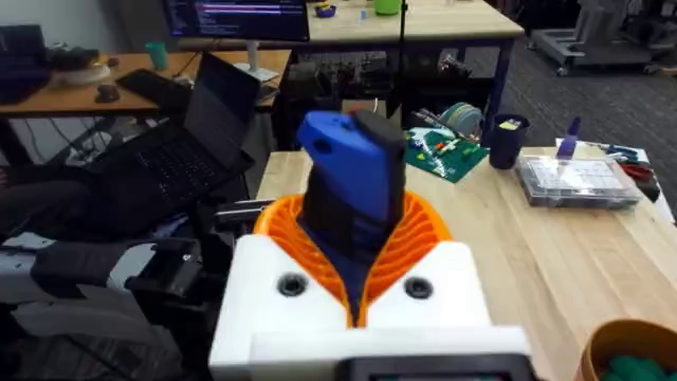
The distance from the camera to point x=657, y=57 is 361.3 centimeters.
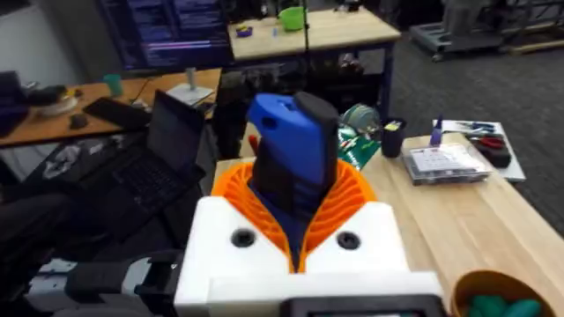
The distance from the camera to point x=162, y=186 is 93.0 centimeters.
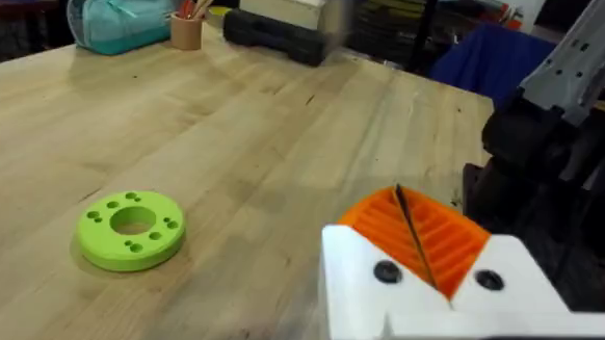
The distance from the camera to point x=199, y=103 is 58.9 centimeters.
